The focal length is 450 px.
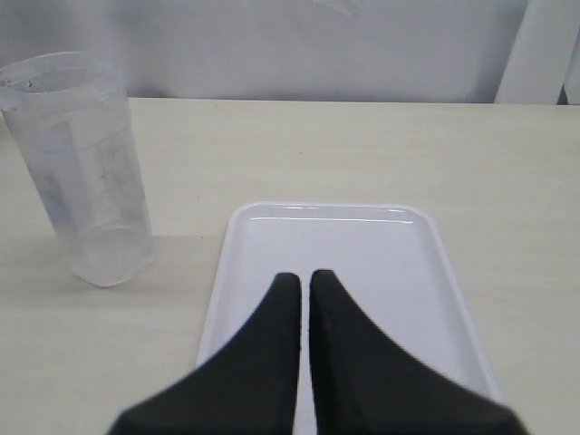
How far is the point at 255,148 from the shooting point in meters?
0.568

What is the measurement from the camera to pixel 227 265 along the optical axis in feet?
1.255

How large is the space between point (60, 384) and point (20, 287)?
0.359ft

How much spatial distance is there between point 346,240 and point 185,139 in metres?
0.278

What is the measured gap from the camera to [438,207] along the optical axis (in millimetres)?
470

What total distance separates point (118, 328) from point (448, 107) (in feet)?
1.841

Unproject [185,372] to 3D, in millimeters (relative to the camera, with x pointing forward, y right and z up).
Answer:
(309, -71, -119)

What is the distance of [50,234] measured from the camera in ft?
1.396

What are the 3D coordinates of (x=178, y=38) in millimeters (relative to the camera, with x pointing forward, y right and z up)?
(650, -159, 233)

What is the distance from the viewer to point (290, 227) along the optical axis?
437mm

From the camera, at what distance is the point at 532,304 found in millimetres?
365

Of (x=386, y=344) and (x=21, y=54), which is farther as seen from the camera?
(x=21, y=54)

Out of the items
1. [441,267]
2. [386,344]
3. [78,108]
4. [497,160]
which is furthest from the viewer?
[497,160]

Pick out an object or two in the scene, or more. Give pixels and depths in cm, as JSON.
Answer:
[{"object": "tray", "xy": [391, 253], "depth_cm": 40.8}]

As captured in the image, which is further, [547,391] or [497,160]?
[497,160]

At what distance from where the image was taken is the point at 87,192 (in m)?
0.317

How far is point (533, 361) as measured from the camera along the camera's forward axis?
321mm

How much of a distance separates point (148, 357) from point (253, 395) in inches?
11.35
